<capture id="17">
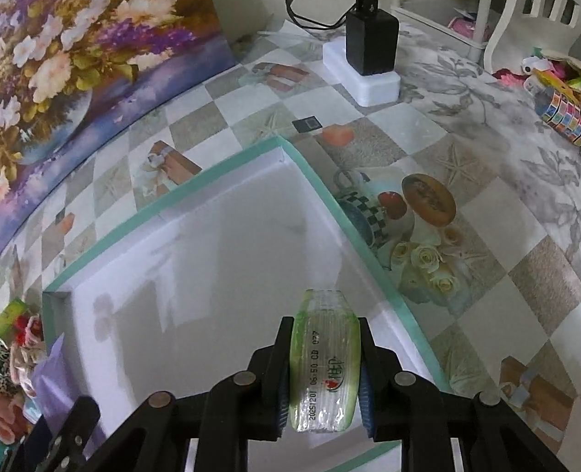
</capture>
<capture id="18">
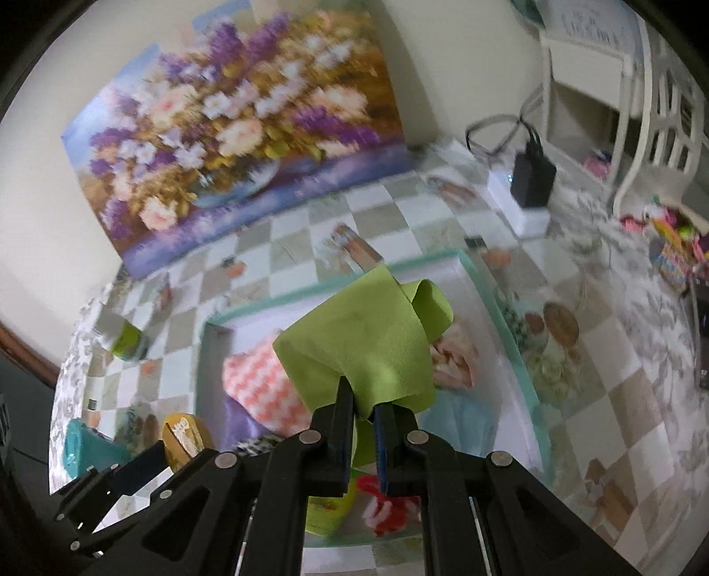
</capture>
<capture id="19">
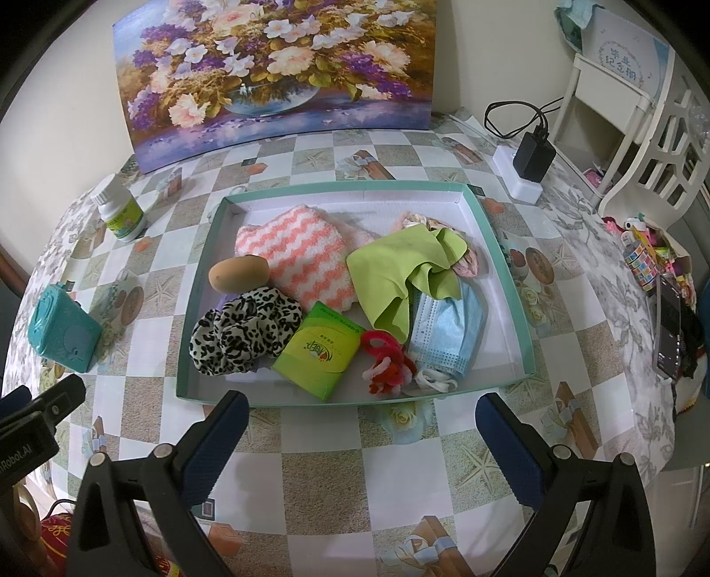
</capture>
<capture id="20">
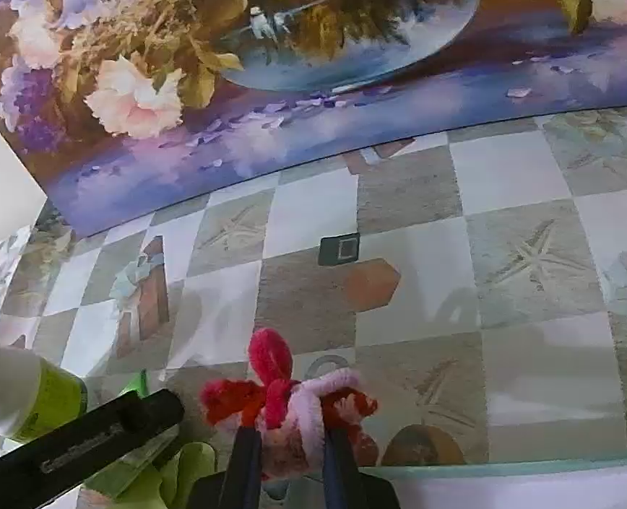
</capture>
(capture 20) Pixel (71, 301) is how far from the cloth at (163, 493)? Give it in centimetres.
approximately 22.7 cm

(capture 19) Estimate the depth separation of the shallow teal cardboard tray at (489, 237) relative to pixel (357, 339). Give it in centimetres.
approximately 5.0 cm

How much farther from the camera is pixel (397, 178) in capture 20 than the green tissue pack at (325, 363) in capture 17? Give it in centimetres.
18.4 cm

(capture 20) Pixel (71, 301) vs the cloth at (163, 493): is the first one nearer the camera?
no

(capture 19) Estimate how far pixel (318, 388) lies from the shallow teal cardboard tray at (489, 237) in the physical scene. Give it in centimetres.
approximately 22.3 cm

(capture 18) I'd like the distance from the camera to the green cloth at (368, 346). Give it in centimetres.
approximately 12.1 cm

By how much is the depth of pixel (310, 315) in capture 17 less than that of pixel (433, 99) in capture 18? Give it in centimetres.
29.0 cm

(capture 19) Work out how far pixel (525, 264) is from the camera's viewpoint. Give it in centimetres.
approximately 27.4 cm

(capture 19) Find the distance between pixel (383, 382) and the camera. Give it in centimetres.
approximately 18.0 cm

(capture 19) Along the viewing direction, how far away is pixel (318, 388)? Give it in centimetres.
approximately 18.8 cm

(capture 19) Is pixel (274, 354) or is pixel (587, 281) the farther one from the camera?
pixel (587, 281)

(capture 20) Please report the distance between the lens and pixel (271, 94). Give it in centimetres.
approximately 28.6 cm

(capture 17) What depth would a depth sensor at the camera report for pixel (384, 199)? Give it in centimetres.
approximately 21.6 cm

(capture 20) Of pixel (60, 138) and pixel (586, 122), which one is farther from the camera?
pixel (60, 138)

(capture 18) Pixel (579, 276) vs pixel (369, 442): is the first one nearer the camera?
no

